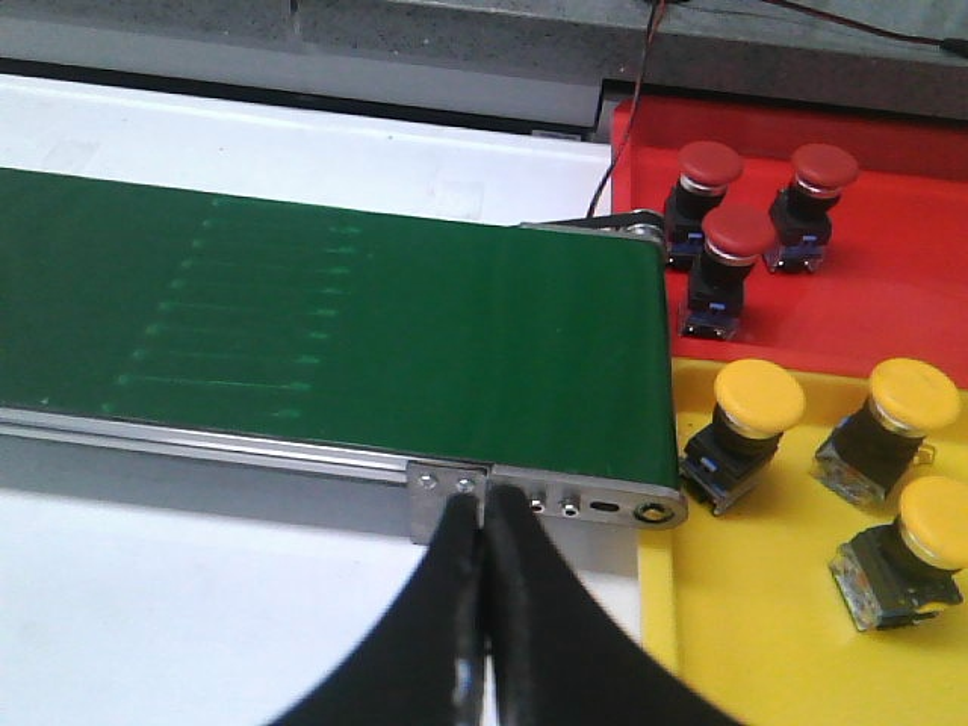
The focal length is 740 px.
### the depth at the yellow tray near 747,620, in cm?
33.1

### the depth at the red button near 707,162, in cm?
42.8

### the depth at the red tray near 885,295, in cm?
47.0

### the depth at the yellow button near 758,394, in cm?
31.7

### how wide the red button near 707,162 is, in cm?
3.5

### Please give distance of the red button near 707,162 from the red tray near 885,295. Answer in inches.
5.9

